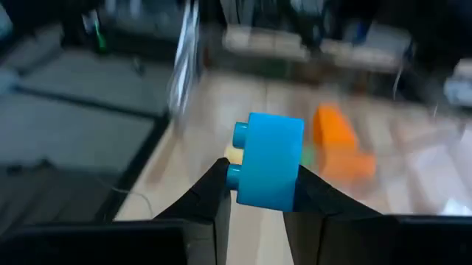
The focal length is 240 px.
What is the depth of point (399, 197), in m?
0.264
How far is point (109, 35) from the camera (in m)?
0.455
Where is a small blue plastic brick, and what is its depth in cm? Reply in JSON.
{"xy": [269, 136], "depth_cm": 8.2}
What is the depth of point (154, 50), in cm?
44.2
